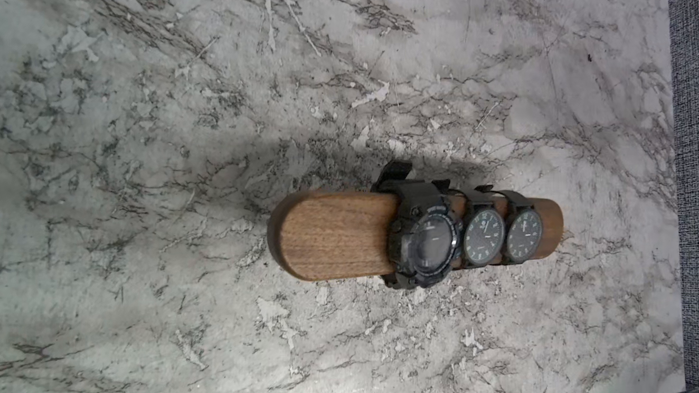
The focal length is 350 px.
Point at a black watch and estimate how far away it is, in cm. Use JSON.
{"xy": [524, 226], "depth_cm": 27.0}
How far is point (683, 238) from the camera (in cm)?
64.2
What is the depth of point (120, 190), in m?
0.23
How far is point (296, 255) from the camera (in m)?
0.20
